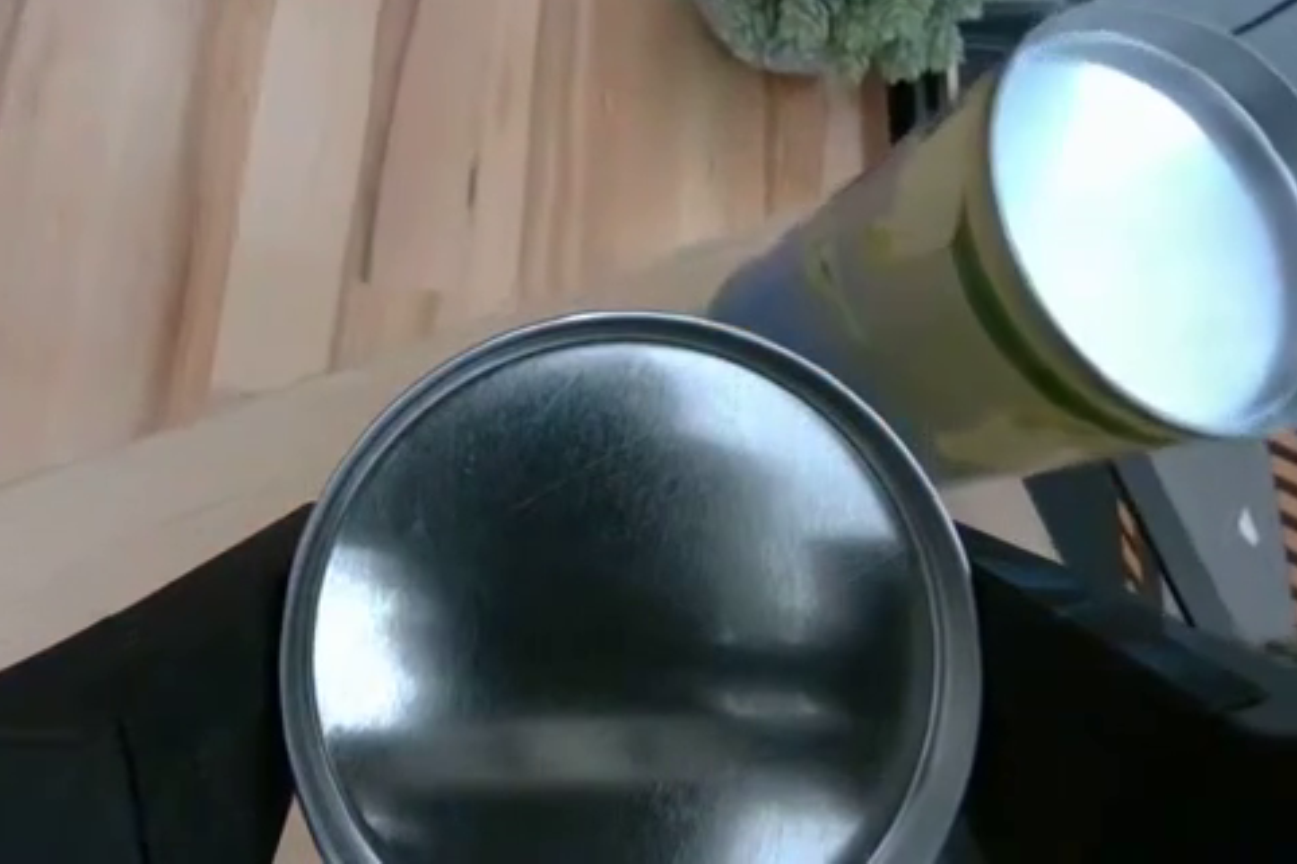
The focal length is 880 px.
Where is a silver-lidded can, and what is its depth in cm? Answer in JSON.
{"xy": [633, 623], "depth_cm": 8.7}
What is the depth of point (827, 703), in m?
0.087
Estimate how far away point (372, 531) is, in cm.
8.7
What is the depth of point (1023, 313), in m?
0.120
